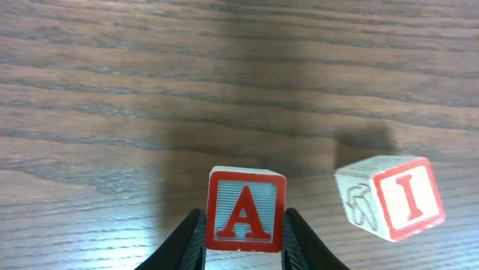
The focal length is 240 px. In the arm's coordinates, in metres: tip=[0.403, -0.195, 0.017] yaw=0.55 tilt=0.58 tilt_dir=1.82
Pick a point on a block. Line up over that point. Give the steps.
Block: pixel (386, 183)
Going straight down, the gripper lands at: (238, 221)
Gap right in the image ~ 0.062 m
Gap up in the image ~ 0.015 m
Image right, in the arm's axes = (cos(yaw), sin(yaw)) = (cos(0.55), sin(0.55)) = (0.853, 0.523)
Image up, in the arm's axes = (-sin(yaw), cos(yaw)) = (-0.523, 0.853)
Move = gap right * image right + gap up * image up = 0.062 * (0.853, 0.523) + 0.015 * (-0.523, 0.853) = (0.045, 0.045) m
Target = tip + move = (0.403, -0.195) + (0.045, 0.045) = (0.448, -0.150) m
Length of the move = sqrt(0.045**2 + 0.045**2) = 0.064 m
Lined up before the move (within 0.02 m)? 0.064 >= 0.02, so no
